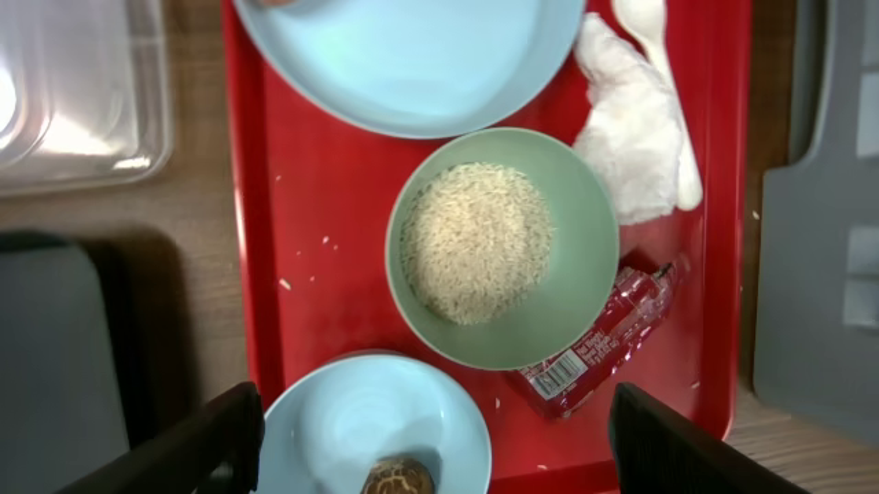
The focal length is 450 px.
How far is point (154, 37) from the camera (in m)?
0.22
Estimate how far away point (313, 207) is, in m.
0.24
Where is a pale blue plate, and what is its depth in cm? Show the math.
Position in the image: (422, 69)
Opposite edges: (275, 69), (558, 69)
Size in the image = 558 - 275 = 283 px
True size ≈ 14.7 cm
Depth = focal length * true size / size in the image = 450 * 14.7 / 283 = 23.4 cm
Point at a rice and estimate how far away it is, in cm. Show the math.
Position in the image: (477, 225)
Opposite edges: (419, 297), (532, 185)
Size in the image = sqrt((532 - 419)^2 + (297 - 185)^2) = 159 px
True size ≈ 9.2 cm
Depth = focal length * true size / size in the image = 450 * 9.2 / 159 = 26.0 cm
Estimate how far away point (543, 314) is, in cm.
25.3
